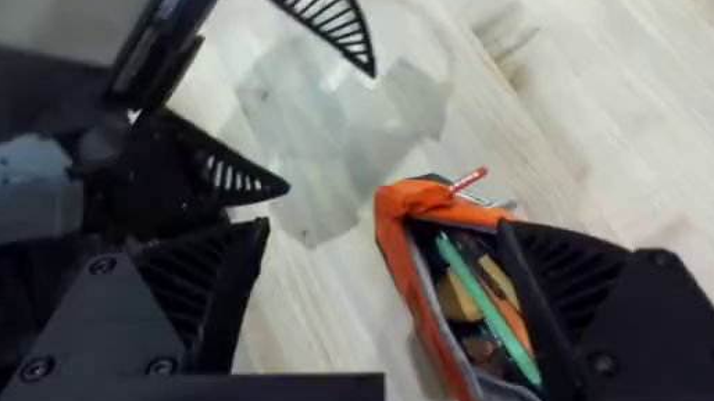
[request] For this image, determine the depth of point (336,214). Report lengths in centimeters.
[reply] 46.1 centimeters
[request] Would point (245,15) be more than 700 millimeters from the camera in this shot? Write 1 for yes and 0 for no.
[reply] 0
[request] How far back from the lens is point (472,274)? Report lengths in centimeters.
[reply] 35.6 centimeters
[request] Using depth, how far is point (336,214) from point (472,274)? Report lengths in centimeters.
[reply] 15.0 centimeters
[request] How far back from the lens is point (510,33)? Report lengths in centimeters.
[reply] 42.5 centimeters
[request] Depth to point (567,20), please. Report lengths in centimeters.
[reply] 40.8 centimeters
